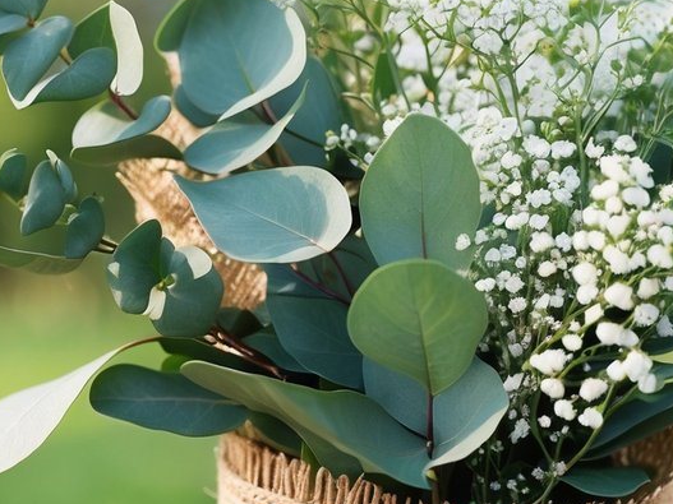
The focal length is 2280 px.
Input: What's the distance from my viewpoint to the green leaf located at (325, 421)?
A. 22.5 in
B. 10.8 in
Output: A. 22.5 in
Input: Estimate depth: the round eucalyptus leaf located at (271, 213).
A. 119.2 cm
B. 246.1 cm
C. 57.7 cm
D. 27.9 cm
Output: C. 57.7 cm
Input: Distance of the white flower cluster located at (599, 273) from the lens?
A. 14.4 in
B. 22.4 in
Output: B. 22.4 in
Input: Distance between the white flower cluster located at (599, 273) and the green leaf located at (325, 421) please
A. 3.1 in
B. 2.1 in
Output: A. 3.1 in
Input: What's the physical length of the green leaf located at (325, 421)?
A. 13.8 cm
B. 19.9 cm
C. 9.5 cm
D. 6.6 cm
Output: D. 6.6 cm
